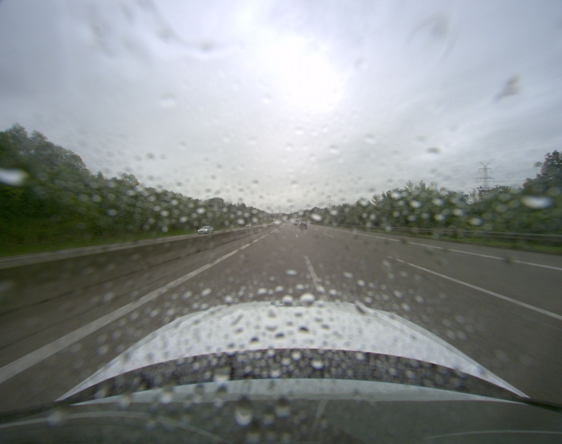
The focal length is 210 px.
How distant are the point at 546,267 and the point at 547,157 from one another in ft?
263

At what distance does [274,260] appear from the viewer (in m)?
8.49

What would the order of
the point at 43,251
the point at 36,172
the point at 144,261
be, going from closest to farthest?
the point at 144,261, the point at 43,251, the point at 36,172

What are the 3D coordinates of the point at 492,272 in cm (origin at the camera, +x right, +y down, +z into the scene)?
(590, 145, 598)

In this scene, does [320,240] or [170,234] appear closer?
[320,240]

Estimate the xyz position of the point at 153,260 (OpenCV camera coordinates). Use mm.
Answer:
(-4858, 1452, 7757)

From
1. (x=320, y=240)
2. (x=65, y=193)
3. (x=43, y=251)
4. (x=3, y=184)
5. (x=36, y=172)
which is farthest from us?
(x=36, y=172)

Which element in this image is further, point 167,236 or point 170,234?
point 170,234

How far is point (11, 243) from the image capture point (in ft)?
68.7

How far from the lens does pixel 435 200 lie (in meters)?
23.7

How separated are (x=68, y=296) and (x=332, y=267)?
22.2 feet

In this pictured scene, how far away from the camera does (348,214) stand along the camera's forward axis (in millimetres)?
57156

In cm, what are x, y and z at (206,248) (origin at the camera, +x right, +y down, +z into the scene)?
(-466, 165, 1256)

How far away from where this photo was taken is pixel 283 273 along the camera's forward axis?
6349 millimetres

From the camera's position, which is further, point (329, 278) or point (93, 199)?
point (93, 199)

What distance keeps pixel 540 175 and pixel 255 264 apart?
8422 cm

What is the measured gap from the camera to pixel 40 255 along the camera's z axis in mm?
15661

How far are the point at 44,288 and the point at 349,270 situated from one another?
733 centimetres

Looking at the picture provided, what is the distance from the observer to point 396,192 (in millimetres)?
33826

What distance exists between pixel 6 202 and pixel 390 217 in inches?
1781

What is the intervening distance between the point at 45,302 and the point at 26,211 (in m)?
32.5

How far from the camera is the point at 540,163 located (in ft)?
184

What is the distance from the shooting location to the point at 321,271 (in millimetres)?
6462
